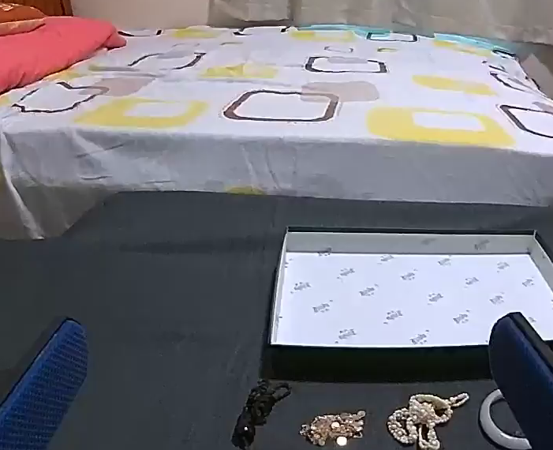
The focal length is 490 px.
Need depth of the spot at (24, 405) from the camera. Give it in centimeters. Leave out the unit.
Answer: 8.4
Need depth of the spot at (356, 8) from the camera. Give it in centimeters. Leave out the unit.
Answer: 188.5
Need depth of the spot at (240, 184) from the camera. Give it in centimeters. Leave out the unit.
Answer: 80.1
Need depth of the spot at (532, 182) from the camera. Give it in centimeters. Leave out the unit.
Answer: 71.8
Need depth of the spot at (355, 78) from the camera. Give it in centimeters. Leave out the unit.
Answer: 116.9
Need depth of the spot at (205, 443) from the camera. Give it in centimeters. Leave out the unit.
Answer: 36.0
